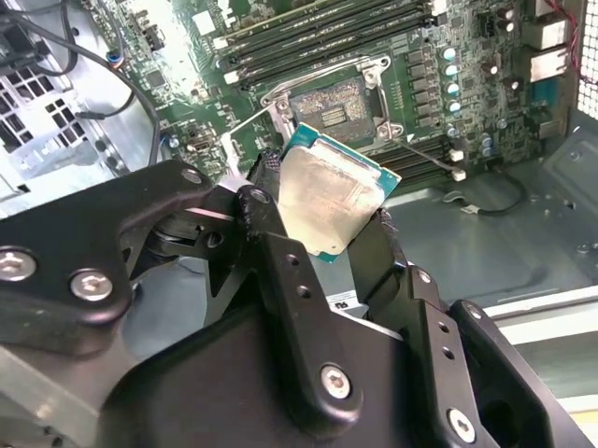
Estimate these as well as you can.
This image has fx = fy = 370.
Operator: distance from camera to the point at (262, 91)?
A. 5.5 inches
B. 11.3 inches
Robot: B
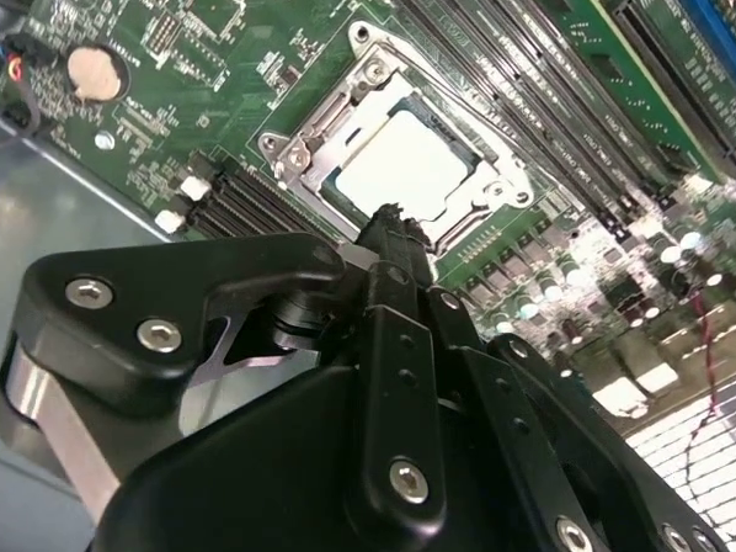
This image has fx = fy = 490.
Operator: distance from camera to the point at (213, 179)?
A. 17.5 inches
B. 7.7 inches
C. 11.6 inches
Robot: B
